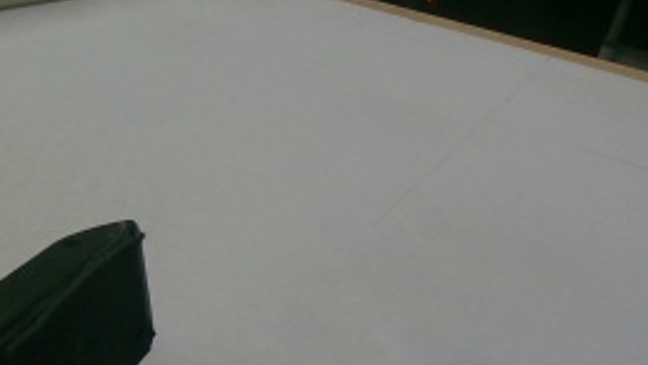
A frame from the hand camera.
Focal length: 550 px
Query: What's the distance from my viewpoint to the surface at (614, 208), in m?
Result: ~0.242 m
Query: Which is nearest the camera out of the surface at (113, 48) and the surface at (376, 258)?
Result: the surface at (376, 258)
Query: i need the depth for the surface at (298, 88)
Measure in m.
Result: ~0.335 m
Query: Find the depth of the surface at (464, 111). Measure in m.
Result: ~0.325 m
Query: Could you check which is nearer to the camera, the surface at (308, 301) or the surface at (278, 153)?
Result: the surface at (308, 301)
Query: What's the as-the-crow-flies distance from the surface at (464, 111) to the surface at (298, 88), in m?
Result: ~0.100 m
Query: Give the 3D distance separating the surface at (614, 208) and the surface at (308, 301). Measure in m.
Result: ~0.154 m
